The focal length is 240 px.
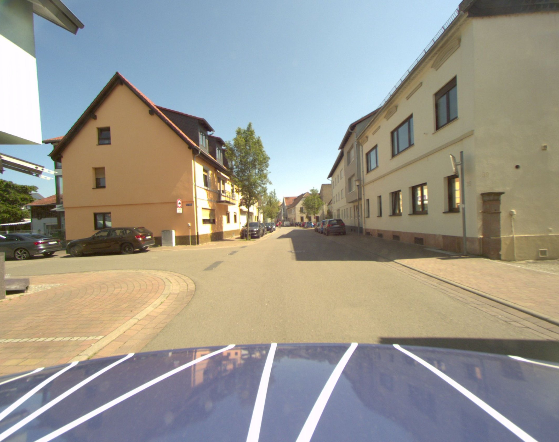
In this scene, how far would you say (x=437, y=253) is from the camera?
24.4ft

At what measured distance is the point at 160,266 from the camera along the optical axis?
909cm

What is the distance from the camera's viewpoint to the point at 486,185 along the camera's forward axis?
799 centimetres

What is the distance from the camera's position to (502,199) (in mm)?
8155

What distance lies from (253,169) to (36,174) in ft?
48.7

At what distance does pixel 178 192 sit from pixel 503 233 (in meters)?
16.3

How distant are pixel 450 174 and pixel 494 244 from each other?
3319mm

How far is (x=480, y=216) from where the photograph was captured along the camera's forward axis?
817 cm

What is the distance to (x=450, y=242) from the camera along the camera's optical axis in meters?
9.55

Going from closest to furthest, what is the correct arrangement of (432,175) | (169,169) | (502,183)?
(502,183)
(432,175)
(169,169)

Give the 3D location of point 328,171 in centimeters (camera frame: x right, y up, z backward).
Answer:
(877, 911, -4441)

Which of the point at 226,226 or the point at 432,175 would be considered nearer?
the point at 432,175

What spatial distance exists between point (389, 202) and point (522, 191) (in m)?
7.31

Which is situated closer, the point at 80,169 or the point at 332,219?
the point at 80,169

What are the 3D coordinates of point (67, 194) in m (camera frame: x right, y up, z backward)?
(-14.86, 1.86, -16.23)

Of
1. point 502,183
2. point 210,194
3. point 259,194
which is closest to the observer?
point 502,183

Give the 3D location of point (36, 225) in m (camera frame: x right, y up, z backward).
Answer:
(-25.37, -0.46, -24.10)

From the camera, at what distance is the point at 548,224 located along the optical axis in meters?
8.08

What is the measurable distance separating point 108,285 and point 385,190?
15393 mm

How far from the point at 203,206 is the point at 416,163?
44.5 feet

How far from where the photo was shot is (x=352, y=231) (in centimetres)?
1802

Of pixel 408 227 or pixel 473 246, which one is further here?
pixel 408 227

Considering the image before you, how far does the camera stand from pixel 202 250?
1386 cm
